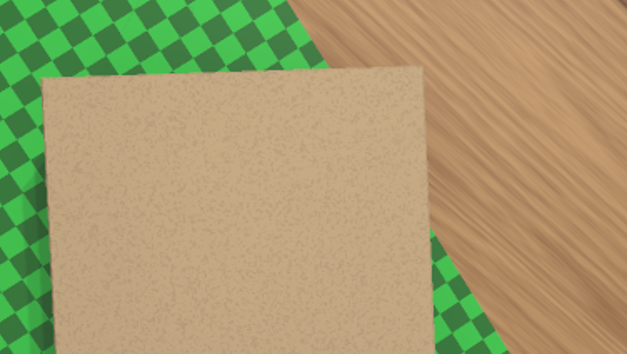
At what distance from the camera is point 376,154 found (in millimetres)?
210

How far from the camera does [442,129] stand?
0.267 m

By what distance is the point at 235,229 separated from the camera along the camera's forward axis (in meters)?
0.208

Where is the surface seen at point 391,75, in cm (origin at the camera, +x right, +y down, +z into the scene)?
(2.7, -3.4, 21.0)

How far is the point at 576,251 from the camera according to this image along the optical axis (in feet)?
0.882

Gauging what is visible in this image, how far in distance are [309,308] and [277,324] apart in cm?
1.2

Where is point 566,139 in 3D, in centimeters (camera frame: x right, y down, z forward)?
(11.2, -1.7, 26.9)

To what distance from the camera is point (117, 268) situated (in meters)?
0.206

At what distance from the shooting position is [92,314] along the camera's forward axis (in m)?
0.206

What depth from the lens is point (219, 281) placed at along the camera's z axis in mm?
207

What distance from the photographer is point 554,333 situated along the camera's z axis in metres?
0.268
